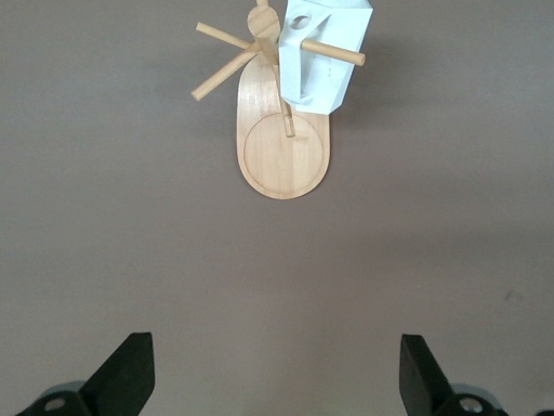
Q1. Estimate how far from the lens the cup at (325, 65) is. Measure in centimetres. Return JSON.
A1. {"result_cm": 37.9}

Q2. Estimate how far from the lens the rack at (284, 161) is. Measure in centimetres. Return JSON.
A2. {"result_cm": 62.6}

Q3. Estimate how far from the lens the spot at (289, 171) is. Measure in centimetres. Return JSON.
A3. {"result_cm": 62.8}

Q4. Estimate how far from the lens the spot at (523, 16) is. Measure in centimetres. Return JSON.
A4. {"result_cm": 57.3}

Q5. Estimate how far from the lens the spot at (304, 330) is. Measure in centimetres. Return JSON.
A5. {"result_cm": 68.6}

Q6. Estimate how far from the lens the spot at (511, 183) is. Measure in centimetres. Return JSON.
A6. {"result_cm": 61.8}

